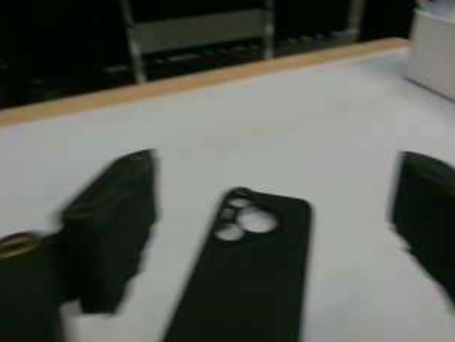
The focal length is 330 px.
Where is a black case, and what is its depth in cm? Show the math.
Position in the image: (250, 274)
Edges: (197, 264), (304, 275)
Size in pixels = √((304 - 197)² + (275 - 264)²) = 108 px
Actual size ≈ 7.1 cm
Depth = focal length · actual size / size in pixels = 330 · 7.1 / 108 = 21.7 cm
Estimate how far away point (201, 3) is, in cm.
180.0
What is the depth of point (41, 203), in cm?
27.9
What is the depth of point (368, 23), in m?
1.486
